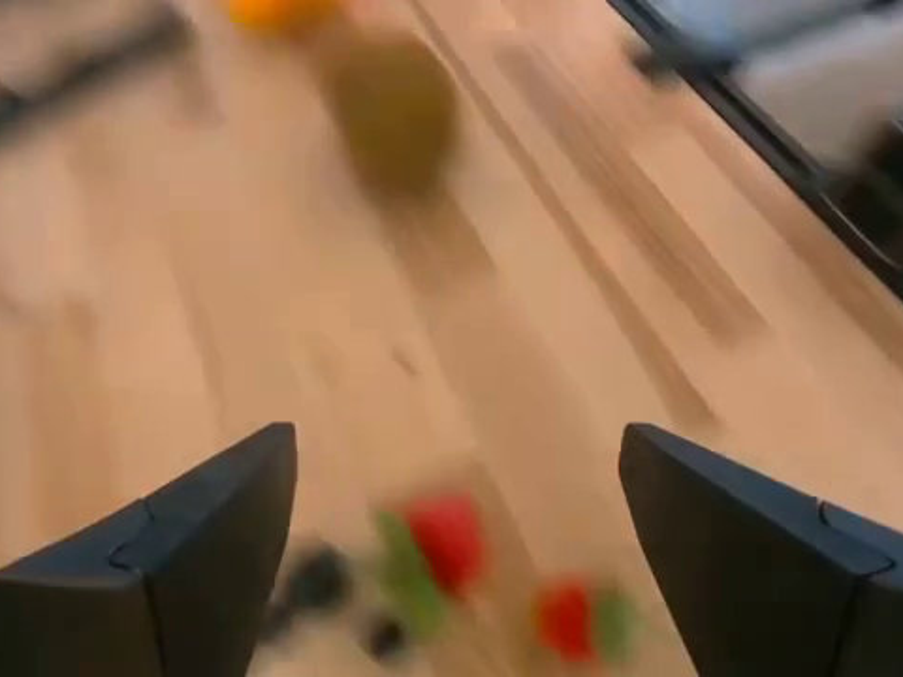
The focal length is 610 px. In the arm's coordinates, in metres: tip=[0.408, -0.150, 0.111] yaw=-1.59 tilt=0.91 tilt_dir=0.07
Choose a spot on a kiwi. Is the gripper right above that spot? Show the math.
Kiwi: at (392, 111)
Going straight down, the gripper lands at: (481, 569)
Gap right in the image ≈ -0.028 m
Gap up in the image ≈ 0.187 m
Image right, in the arm's axes = (cos(yaw), sin(yaw)) = (cos(-1.59), sin(-1.59)) = (-0.019, -1.000)
Image up, in the arm's axes = (-sin(yaw), cos(yaw)) = (1.000, -0.019)
Move = gap right × image right + gap up × image up = -0.028 × (-0.019, -1.000) + 0.187 × (1.000, -0.019) = (0.188, 0.024) m
Goal = tip + move = (0.408, -0.150) + (0.188, 0.024) = (0.596, -0.126) m
Distance to move = √(0.188² + 0.024²) = 0.190 m
Lined up (within 0.02 m)? 0.190 ≥ 0.02, so no
